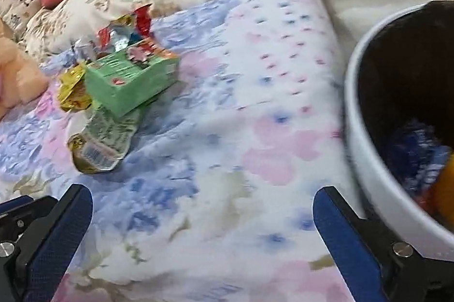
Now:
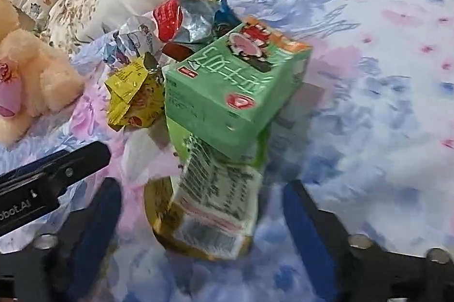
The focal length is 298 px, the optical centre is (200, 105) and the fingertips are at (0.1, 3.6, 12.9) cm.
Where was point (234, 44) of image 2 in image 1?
[130, 53]
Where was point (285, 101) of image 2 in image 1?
[161, 90]
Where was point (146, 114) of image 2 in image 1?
[84, 100]
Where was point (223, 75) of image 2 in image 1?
[116, 69]
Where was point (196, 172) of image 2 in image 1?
[97, 123]
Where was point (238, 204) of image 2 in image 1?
[120, 145]
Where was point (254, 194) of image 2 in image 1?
[129, 139]
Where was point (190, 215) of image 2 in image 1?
[89, 143]
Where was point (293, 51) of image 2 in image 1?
[167, 58]
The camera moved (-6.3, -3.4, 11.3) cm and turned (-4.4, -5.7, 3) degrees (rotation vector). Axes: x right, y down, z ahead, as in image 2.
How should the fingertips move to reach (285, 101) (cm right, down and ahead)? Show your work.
In image 1: (161, 90)
Lens distortion: small
Without the rotation = (161, 90) rotated by (4.4, 5.7, -3) degrees = (189, 68)
Parallax in x = 189 − 285 = -96 px
Pixels from centre = 189 − 200 = -11 px
Depth = (focal length × move right − pixels from centre × move ahead) ÷ parallax = (298 × (-6.3) − (-11) × 11.3) ÷ (-96) = (-1877.4 − (-124.3)) ÷ (-96) = -1753.1 ÷ (-96) = 18.3 cm
Right of the camera ≈ 5.4 cm
Down from the camera ≈ -0.3 cm
Offset = (right, down, depth) − fingertips = (5.4, -0.3, 18.3) − (0.1, 3.6, 12.9) = (5.3, -3.9, 5.4) cm
Between the fingers? no
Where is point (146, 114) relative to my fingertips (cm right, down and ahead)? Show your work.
In image 1: (84, 100)
Lens distortion: small
Without the rotation = (84, 100) rotated by (4.4, 5.7, -3) degrees = (116, 83)
Parallax in y = 83 − 114 = -31 px
Pixels from centre = 83 − 105 = -22 px
Depth = (focal length × move down − pixels from centre × move ahead) ÷ parallax = (298 × (-3.4) − (-22) × 11.3) ÷ (-31) = (-1013.2 − (-248.6)) ÷ (-31) = -764.6 ÷ (-31) = 24.7 cm
Right of the camera = (x − centre x) × depth ÷ focal length = (146 − 200) × 24.7 ÷ 298 = -4.5 cm
Down from the camera = (y − centre y) × depth ÷ focal length = (114 − 105) × 24.7 ÷ 298 = 0.7 cm
Offset = (right, down, depth) − fingertips = (-4.5, 0.7, 24.7) − (0.1, 3.6, 12.9) = (-4.6, -2.9, 11.8) cm
Between the fingers? no
